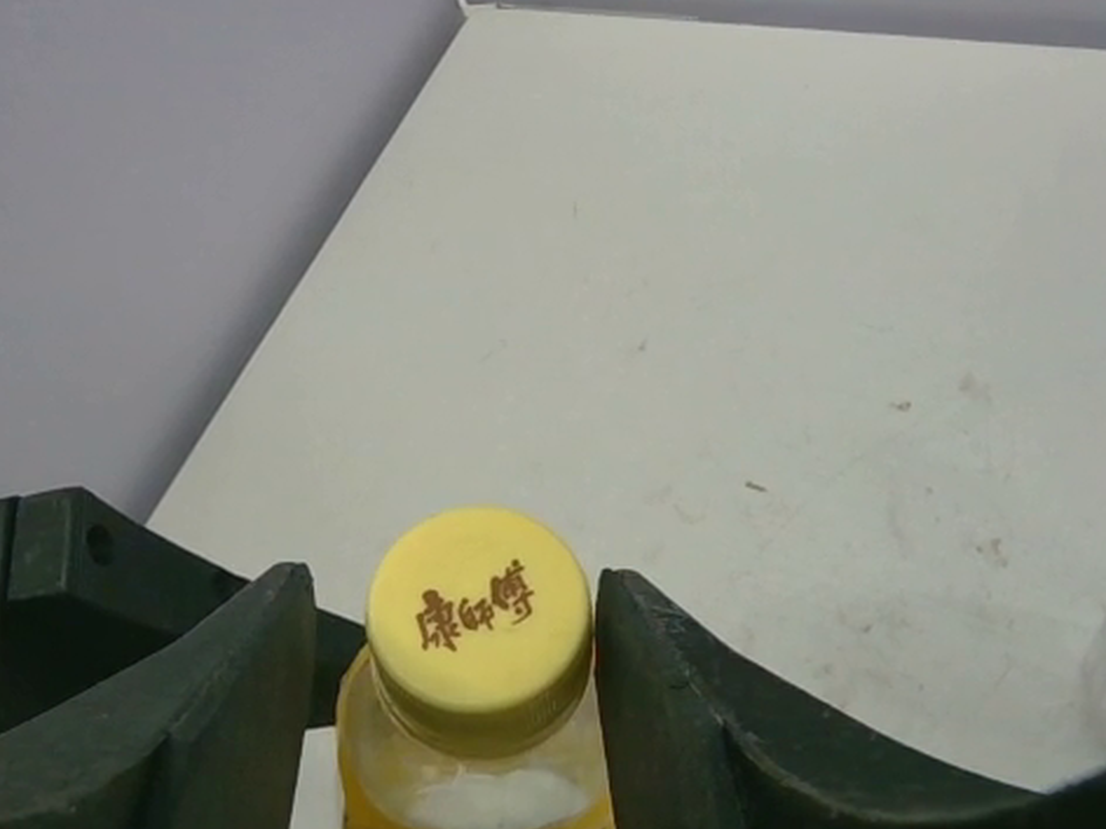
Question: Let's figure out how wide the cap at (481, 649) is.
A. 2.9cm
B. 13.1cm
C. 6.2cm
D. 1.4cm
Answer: A. 2.9cm

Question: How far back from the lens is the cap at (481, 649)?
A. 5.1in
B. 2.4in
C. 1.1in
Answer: A. 5.1in

